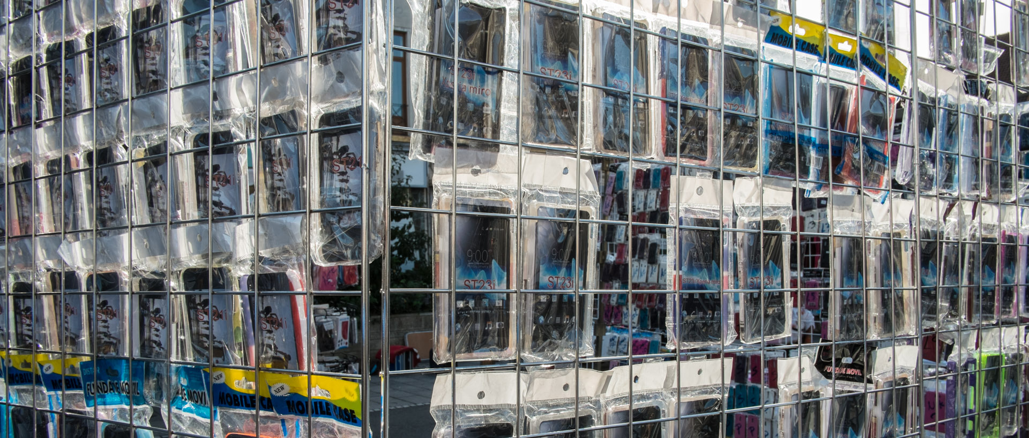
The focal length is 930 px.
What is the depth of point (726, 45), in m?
1.14
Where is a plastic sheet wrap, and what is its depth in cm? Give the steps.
Pixel: (476, 261)
Endpoints: (471, 358), (484, 156)
Apparent span = √((484 - 471)² + (358 - 156)²) = 202 px
True span ≈ 20.5 cm
Distance from the camera = focal length × true span / apparent span = 930 × 20.5 / 202 = 94.4 cm
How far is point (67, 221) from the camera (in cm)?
113.1
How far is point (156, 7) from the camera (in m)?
1.05
